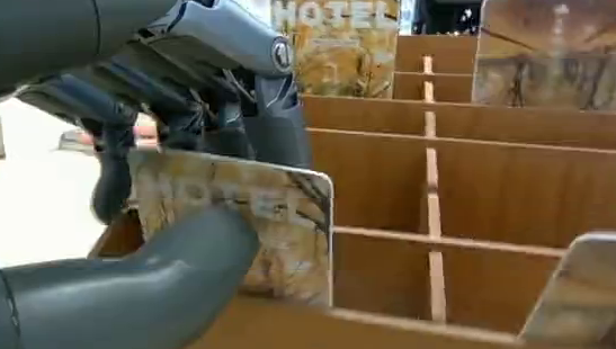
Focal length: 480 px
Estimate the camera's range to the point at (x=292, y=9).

186 millimeters

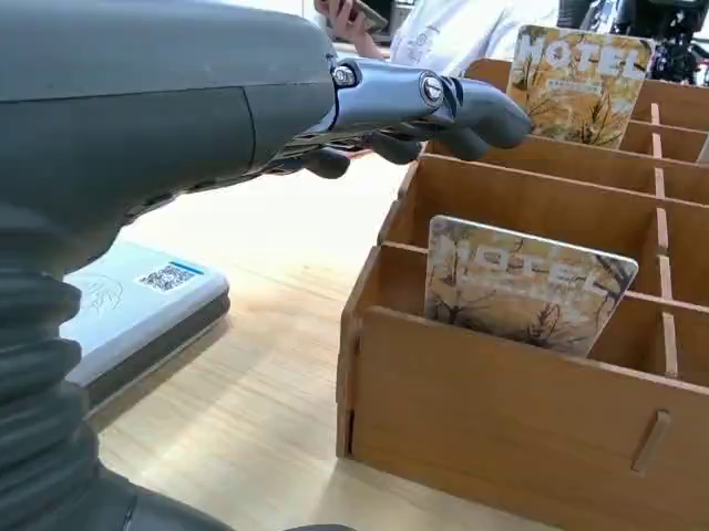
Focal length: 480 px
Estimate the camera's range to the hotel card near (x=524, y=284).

121 millimeters

